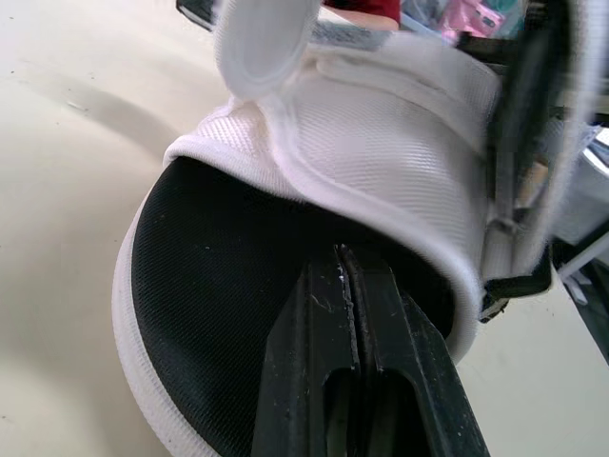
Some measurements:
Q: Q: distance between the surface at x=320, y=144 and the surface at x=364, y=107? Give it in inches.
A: 0.6 inches.
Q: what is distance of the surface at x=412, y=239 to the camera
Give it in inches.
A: 3.4 inches.
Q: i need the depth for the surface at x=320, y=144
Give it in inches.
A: 4.0 inches.
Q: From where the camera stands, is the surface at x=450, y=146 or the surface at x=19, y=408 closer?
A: The surface at x=19, y=408.
